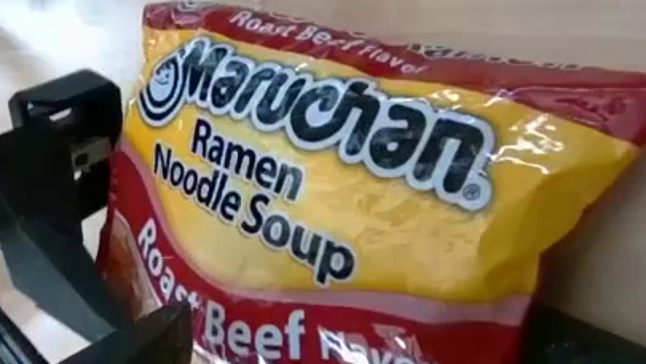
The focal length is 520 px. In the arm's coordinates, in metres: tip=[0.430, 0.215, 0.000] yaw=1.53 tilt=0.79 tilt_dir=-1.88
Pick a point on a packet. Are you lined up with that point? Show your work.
Packet: at (330, 251)
Going straight down, the gripper lands at: (366, 320)
Gap right in the picture ~ 0.002 m
Gap up in the picture ~ 0.017 m
Picture right, in the arm's axes = (cos(yaw), sin(yaw)) = (cos(1.53), sin(1.53)) = (0.041, 0.999)
Picture up, in the arm's axes = (-sin(yaw), cos(yaw)) = (-0.999, 0.041)
Move = gap right * picture right + gap up * picture up = 0.002 * (0.041, 0.999) + 0.017 * (-0.999, 0.041) = (-0.017, 0.003) m
Goal = tip + move = (0.430, 0.215) + (-0.017, 0.003) = (0.413, 0.218) m
Distance to move = sqrt((-0.017)**2 + 0.003**2) = 0.017 m
Lined up (within 0.02 m)? 0.017 < 0.02, so yes
